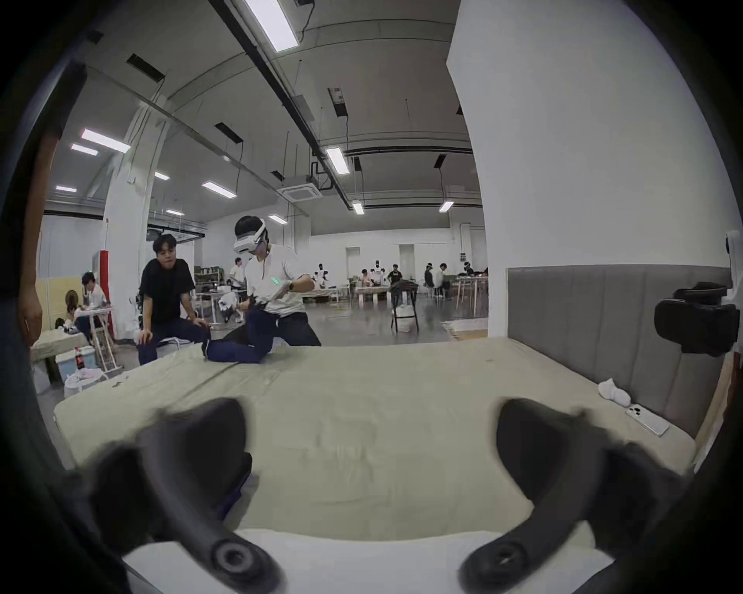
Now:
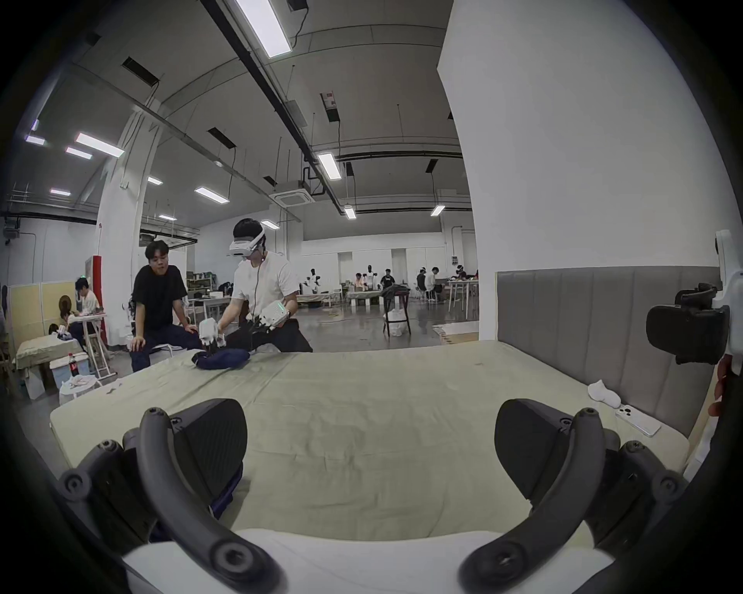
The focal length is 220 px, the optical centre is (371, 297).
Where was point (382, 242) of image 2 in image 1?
[390, 238]
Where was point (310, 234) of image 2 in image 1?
[318, 229]
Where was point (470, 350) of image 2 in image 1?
[480, 347]
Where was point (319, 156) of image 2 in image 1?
[327, 150]
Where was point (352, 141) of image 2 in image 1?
[360, 135]
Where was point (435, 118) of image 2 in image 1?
[444, 112]
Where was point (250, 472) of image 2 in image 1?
[259, 467]
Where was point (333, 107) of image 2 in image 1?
[341, 101]
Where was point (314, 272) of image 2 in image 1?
[321, 266]
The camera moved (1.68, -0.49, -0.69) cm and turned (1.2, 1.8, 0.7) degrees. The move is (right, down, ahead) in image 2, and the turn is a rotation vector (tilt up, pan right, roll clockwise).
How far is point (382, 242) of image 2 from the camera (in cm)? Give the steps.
Match in image 1: (390, 238)
Lens distortion: small
Without the rotation = (390, 238) rotated by (-1.2, -1.8, -0.7) degrees = (382, 243)
Disparity in y = 243 - 242 = 1 px, too small to triangulate
Estimated depth: about 855.0 cm
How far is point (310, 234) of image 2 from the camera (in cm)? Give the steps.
Match in image 1: (318, 229)
Lens distortion: small
Without the rotation = (318, 229) rotated by (-1.2, -1.8, -0.7) degrees = (310, 234)
Disparity in x = 310 - 310 = 0 px, too small to triangulate
Estimated depth: about 862.1 cm
